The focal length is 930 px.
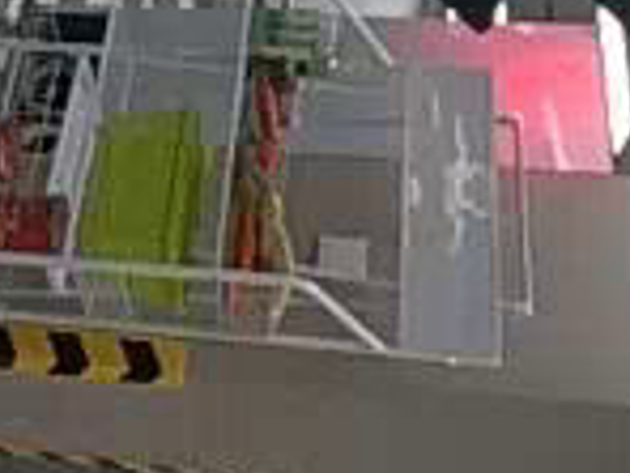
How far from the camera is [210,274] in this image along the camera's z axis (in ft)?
5.21

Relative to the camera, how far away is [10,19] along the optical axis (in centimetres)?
275.0

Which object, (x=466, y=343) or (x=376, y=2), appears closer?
(x=466, y=343)

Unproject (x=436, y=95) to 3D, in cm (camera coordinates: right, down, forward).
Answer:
(25.3, -30.4, 214.2)

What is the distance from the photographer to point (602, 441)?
2436 mm

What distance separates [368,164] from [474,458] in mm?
854

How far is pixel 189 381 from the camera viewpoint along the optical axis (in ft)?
7.68

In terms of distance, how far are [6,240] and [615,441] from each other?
62.51 inches

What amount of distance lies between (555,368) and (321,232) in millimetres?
669

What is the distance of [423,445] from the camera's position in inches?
100.27

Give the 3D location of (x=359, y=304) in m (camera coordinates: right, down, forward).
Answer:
(0.104, 0.175, 2.391)

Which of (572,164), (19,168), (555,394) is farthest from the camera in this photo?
(572,164)

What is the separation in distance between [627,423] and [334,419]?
0.70m

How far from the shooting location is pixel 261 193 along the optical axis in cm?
170.9

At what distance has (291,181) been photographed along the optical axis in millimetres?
2599

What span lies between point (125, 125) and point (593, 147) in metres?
1.53

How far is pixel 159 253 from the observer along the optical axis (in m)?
1.62

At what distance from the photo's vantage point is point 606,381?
7.533ft

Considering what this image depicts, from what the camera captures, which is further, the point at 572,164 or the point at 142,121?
the point at 572,164

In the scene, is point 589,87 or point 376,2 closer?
point 589,87

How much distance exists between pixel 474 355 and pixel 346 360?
0.55m

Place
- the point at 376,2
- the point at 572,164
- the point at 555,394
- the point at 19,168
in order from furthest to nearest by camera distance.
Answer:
the point at 376,2
the point at 572,164
the point at 555,394
the point at 19,168

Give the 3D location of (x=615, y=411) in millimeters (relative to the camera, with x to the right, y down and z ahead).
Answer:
(688, 414, 2292)
